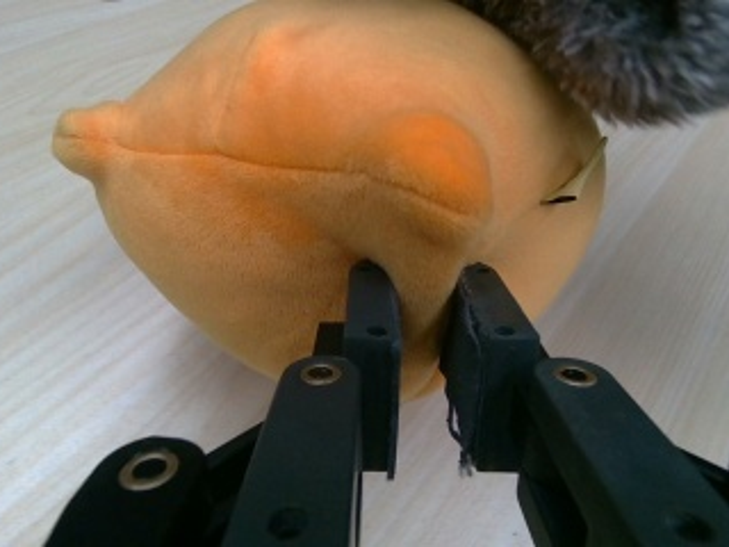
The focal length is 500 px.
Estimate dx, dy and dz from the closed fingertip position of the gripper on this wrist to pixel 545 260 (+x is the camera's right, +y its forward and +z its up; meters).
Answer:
(0.032, 0.007, 0.011)

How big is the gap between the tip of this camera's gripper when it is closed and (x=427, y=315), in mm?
19

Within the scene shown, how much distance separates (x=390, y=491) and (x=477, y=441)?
9.5 centimetres

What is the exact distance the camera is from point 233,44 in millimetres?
95

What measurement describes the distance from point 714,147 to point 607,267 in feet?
0.463

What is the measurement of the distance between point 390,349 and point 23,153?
221mm

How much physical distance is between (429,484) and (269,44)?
0.139 meters

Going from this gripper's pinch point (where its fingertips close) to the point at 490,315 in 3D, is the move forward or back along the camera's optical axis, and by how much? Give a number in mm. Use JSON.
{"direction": "back", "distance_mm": 33}

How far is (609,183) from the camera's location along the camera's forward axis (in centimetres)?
26.3

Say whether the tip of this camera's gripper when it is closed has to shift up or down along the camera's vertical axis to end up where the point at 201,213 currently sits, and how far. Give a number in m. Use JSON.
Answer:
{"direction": "up", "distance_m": 0.019}

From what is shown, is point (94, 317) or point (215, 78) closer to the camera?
point (215, 78)

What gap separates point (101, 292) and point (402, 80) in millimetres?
151

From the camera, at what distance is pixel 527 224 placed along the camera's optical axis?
0.104 meters

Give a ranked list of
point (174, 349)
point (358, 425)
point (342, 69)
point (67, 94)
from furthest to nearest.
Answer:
point (67, 94) → point (174, 349) → point (342, 69) → point (358, 425)

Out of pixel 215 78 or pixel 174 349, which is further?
pixel 174 349

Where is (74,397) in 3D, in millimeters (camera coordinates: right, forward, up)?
(-96, 164, -41)

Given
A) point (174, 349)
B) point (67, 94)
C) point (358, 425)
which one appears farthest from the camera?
point (67, 94)

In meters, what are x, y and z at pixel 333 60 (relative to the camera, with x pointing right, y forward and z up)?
(-0.005, 0.089, 0.038)

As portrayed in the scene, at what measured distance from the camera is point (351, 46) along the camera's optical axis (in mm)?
89

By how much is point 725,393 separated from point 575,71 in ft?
0.545

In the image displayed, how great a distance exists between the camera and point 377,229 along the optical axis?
8.9 cm

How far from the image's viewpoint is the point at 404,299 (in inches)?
3.68

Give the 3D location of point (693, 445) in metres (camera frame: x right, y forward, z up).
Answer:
(0.125, 0.183, -0.065)

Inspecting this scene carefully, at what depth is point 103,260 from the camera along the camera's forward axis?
195mm

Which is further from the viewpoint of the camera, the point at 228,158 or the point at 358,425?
the point at 228,158

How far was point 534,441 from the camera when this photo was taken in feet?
0.237

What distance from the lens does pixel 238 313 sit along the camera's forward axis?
0.105 m
